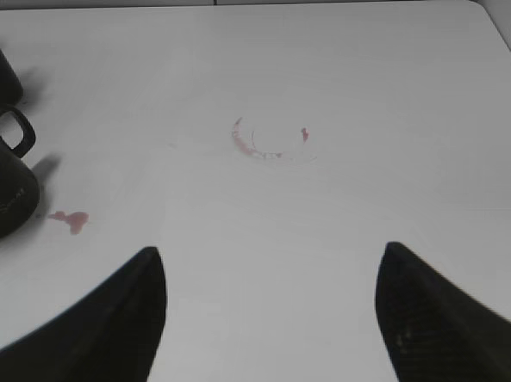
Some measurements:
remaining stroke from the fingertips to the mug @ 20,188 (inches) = 9.7
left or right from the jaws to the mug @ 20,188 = left
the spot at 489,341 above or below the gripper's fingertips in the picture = below
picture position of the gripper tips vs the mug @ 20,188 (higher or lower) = lower
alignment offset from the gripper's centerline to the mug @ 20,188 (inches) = left by 8.5 and down by 3.1
